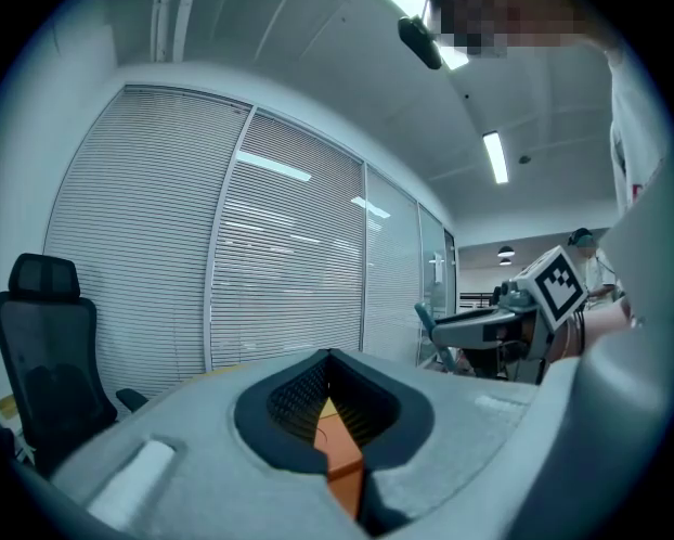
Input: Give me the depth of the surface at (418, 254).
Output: Roughly 205.2 centimetres from the viewpoint.
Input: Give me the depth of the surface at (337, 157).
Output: Roughly 128.7 centimetres from the viewpoint.
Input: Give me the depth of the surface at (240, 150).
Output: Roughly 79.8 centimetres from the viewpoint.
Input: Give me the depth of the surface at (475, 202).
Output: Roughly 296.8 centimetres from the viewpoint.
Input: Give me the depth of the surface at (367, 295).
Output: Roughly 138.6 centimetres from the viewpoint.
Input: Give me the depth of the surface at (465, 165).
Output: Roughly 223.3 centimetres from the viewpoint.
